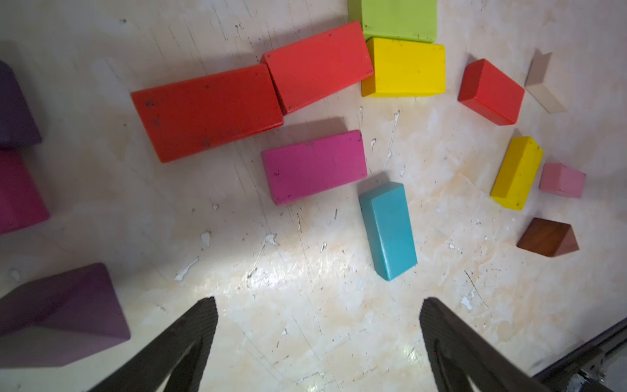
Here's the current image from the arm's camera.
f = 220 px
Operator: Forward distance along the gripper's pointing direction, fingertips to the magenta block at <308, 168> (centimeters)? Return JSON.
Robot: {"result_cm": 5.2}
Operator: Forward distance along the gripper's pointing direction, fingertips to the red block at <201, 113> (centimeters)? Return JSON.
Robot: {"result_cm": 4.2}
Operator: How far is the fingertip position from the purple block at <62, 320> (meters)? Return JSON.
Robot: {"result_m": 0.095}
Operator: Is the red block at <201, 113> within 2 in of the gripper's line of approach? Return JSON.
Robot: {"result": false}
